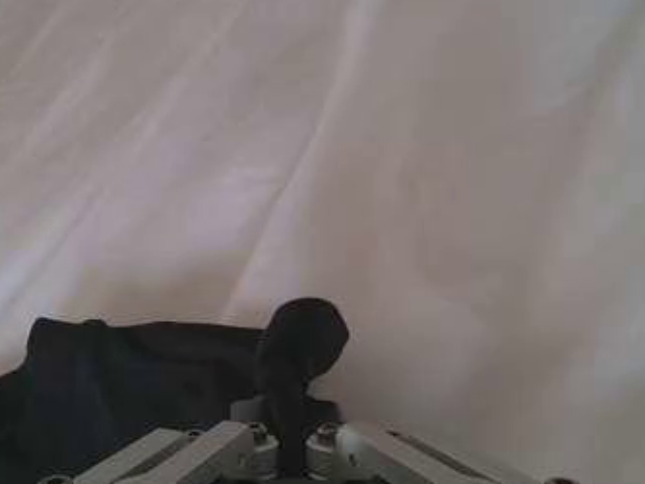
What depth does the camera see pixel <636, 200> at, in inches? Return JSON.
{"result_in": 9.4}
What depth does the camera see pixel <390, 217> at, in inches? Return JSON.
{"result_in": 11.1}
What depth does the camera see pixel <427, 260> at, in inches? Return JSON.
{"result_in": 10.3}
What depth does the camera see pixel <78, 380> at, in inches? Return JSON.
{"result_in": 10.2}
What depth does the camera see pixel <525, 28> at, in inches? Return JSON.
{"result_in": 13.0}
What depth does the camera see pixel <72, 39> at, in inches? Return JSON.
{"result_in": 23.8}
